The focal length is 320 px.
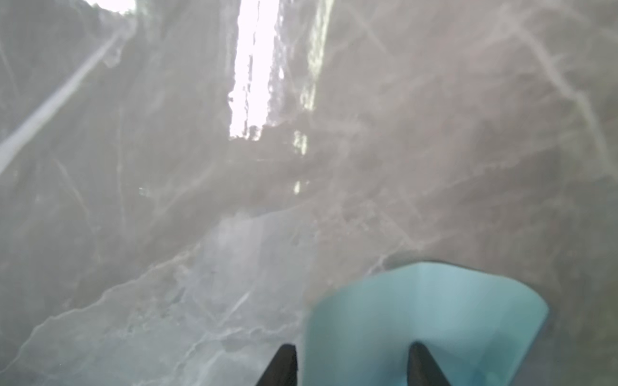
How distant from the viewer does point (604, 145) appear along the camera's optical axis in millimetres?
62

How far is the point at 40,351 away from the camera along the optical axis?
15.2cm

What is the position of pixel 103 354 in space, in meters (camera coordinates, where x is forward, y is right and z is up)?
(0.141, -0.079, -0.059)

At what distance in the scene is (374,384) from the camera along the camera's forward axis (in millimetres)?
106

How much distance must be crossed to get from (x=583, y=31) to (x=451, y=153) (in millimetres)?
34

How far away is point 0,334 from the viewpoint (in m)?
0.155

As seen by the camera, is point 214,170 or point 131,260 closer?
point 214,170

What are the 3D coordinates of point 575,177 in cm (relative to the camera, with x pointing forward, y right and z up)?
(6.6, 6.2, 0.3)

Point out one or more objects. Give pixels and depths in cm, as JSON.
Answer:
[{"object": "blue page", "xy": [426, 319], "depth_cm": 9.2}]

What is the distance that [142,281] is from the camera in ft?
0.392

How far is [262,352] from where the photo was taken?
11.6 centimetres

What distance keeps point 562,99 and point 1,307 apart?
8.04 inches

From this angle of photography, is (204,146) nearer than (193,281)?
Yes

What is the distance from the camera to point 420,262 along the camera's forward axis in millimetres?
86

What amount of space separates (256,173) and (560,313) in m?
0.090

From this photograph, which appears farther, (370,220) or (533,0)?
(370,220)

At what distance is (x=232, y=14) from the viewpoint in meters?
0.077

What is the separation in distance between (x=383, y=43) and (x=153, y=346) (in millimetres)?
128
